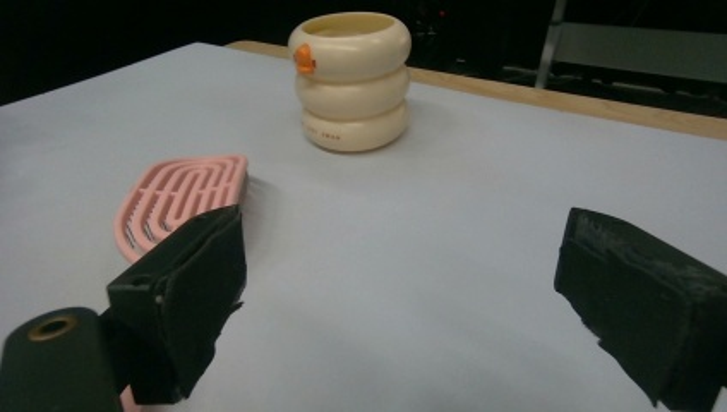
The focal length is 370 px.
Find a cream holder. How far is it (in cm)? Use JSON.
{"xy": [348, 47], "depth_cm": 27.9}
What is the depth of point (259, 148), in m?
0.35
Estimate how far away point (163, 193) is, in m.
0.25
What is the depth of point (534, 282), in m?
0.22
